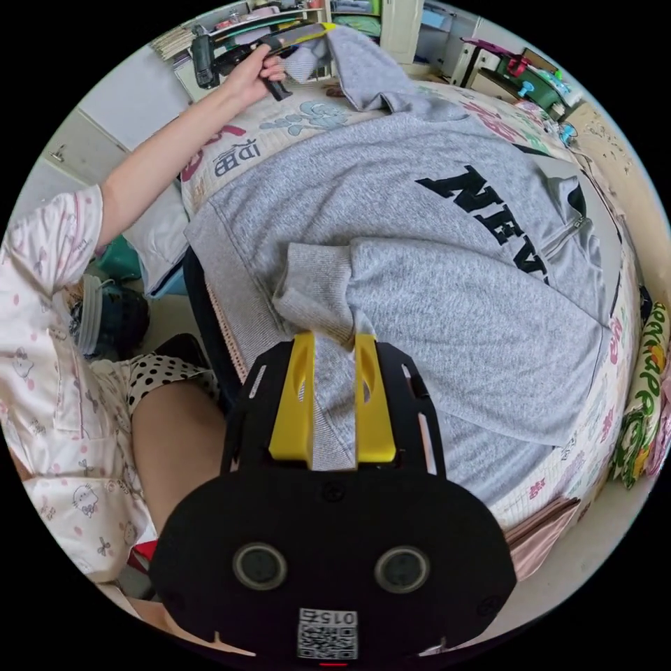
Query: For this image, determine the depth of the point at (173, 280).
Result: About 628mm.
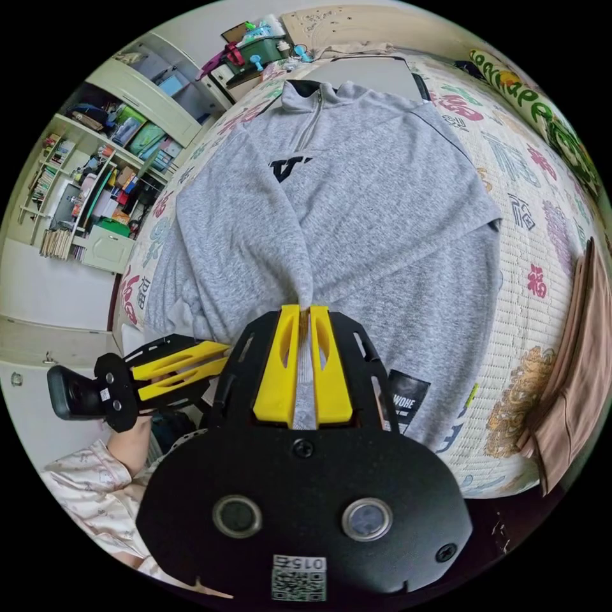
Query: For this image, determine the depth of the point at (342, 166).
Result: About 287mm.
